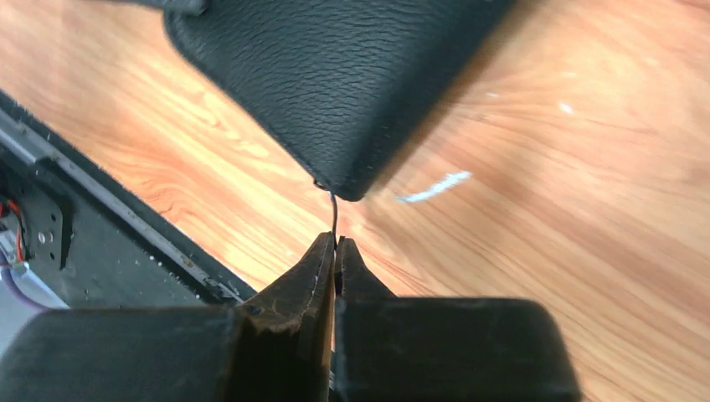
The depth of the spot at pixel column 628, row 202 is 122 millimeters.
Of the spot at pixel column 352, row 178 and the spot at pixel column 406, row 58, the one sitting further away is the spot at pixel column 352, row 178.
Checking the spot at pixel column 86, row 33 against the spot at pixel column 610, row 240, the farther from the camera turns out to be the spot at pixel column 86, row 33.
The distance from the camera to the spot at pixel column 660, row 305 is 126 millimeters.
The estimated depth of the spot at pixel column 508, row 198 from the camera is 138 millimeters.
